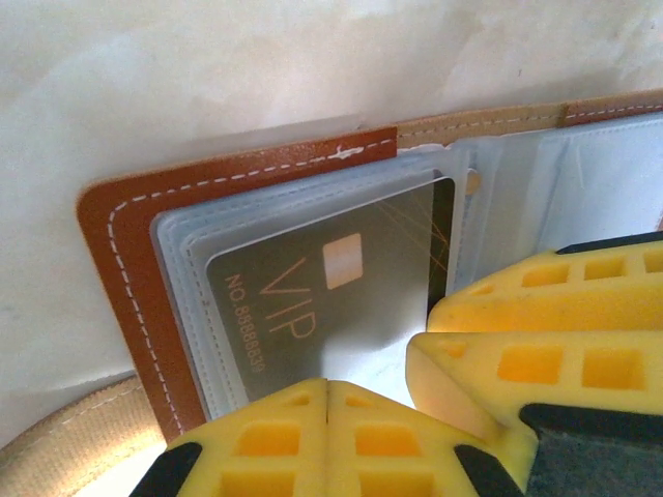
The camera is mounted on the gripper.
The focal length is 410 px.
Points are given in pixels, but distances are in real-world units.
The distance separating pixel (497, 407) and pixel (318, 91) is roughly 6.1 cm.
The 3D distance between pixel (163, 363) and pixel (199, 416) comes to 1.7 cm.
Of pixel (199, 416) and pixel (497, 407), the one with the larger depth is pixel (199, 416).
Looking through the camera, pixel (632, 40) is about 10.4 cm away.
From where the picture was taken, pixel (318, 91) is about 7.2 cm away.
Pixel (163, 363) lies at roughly 7.9 cm from the camera.
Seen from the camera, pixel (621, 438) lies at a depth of 5.2 cm.
